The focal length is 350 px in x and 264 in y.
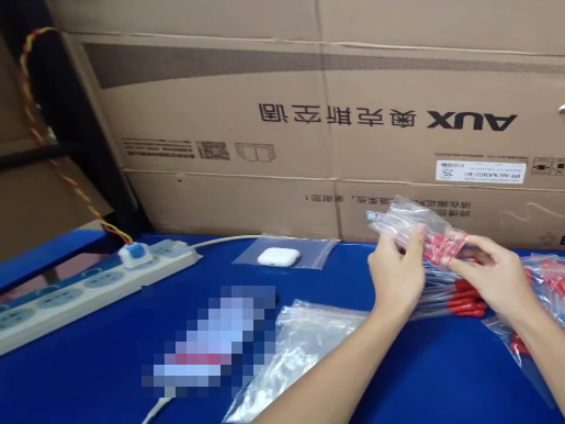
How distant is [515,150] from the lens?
44.5 cm

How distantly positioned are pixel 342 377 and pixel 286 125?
1.428ft

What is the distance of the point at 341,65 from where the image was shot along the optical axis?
478 mm

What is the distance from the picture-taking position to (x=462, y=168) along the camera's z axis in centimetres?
50.1

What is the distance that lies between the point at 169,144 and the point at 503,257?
0.579 meters

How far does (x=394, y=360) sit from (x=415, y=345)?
0.034m

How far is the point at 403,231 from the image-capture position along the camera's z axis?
0.463 metres

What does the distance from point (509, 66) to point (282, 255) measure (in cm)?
54.0

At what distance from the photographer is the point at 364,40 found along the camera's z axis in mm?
443

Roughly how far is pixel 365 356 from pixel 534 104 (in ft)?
1.505

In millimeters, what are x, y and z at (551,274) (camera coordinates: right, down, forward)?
(395, 142, 457)

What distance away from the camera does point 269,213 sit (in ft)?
2.392

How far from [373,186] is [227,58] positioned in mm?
321

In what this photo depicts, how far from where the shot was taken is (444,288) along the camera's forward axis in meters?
0.516

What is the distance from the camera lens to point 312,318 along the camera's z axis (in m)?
0.500

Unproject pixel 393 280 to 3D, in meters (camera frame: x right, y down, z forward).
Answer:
(0.122, 0.109, 0.416)

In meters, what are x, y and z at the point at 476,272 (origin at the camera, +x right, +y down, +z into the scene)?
(0.216, 0.102, 0.382)

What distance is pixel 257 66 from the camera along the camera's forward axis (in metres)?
0.534
